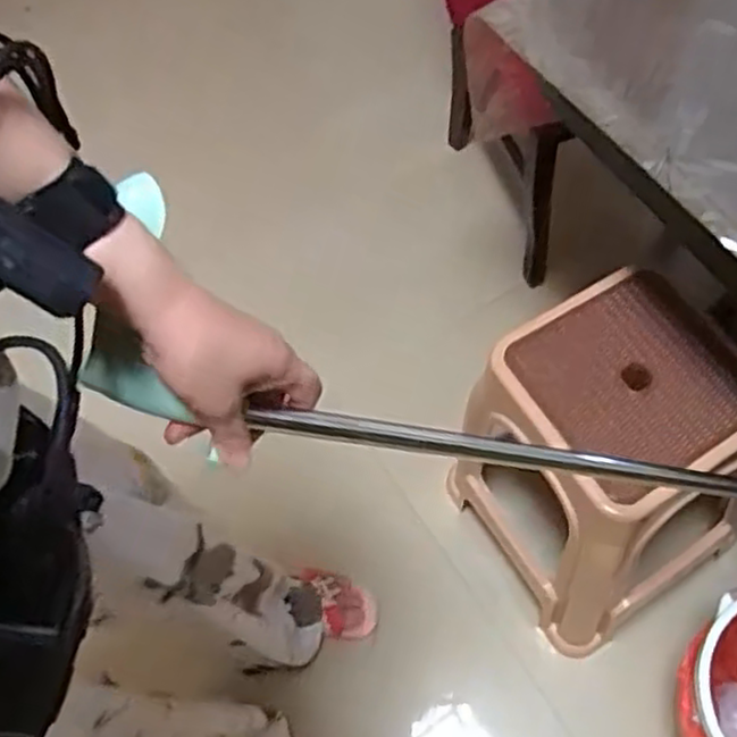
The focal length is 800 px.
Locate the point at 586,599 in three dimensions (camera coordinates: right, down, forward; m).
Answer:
(0.341, 0.351, 1.166)

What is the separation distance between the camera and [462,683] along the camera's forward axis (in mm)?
1281

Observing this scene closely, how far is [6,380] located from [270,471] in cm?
97.1

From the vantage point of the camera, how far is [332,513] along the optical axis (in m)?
1.397

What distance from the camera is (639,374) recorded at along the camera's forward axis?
927 millimetres

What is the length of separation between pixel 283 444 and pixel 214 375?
3.023 feet

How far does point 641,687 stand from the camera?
1.160 metres

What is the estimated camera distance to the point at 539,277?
1547 mm

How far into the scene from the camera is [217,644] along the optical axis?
1.092 meters

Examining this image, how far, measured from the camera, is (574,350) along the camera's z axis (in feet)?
3.138

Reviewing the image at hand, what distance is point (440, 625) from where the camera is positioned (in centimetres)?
131.7

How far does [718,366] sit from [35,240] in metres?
0.760

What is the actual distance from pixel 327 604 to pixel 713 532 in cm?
59.9

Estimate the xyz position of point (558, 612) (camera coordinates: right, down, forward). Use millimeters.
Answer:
(308, 382, 1209)

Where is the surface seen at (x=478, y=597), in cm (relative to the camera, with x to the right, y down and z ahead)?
(19.7, 37.9, 130.5)

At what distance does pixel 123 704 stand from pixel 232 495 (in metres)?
0.640

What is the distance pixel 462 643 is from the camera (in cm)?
129.7
